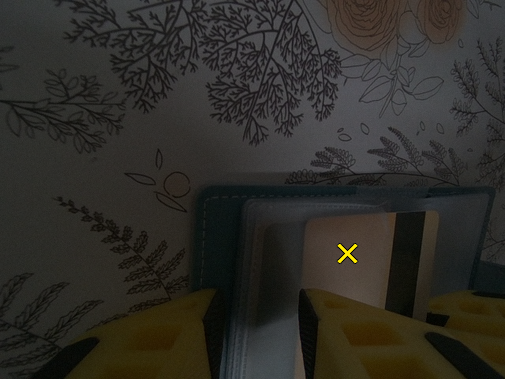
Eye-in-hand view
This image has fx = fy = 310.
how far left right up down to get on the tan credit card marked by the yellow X Right by 31 millimetres; up by 5 millimetres.
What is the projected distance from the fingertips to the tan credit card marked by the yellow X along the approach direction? Roughly 19 millimetres.
